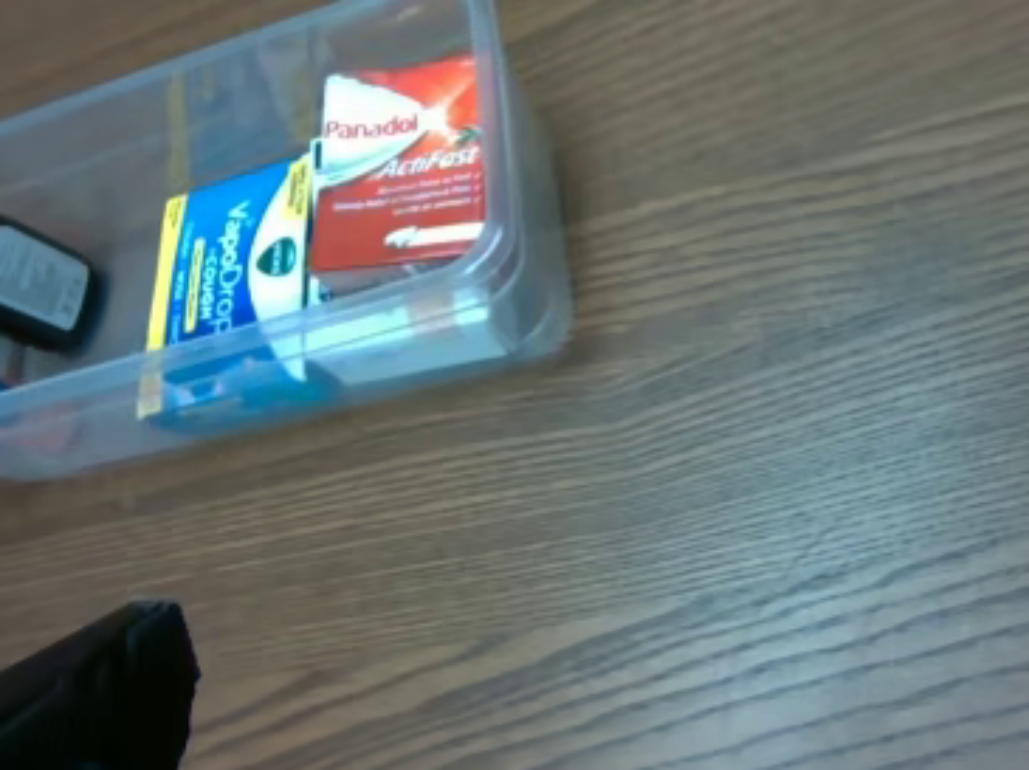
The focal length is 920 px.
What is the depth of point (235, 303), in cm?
39.0
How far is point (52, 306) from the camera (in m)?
0.44
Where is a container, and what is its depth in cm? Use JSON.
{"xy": [80, 165], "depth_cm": 41.1}
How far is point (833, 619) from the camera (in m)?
0.31
